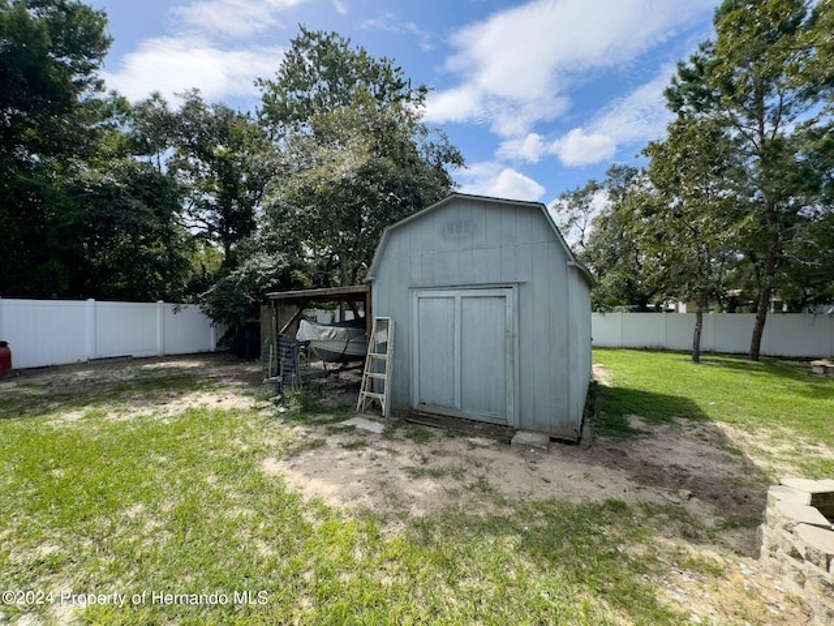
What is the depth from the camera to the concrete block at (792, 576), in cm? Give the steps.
Edges: (783, 553), (793, 593)
Physical span parallel to the image plane ≈ 23.9 cm
Apparent span = √((793 − 783)² + (593 − 553)²) = 41 px
Focal length ≈ 340 px
Depth = focal length × physical span ÷ apparent span = 340 × 23.9 ÷ 41 = 198.2 cm
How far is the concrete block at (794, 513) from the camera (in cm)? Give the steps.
Edges: (766, 509), (830, 524)
Physical span parallel to the image plane ≈ 41.2 cm
Apparent span = √((830 − 766)² + (524 − 509)²) = 66 px
Depth = focal length × physical span ÷ apparent span = 340 × 41.2 ÷ 66 = 212.2 cm
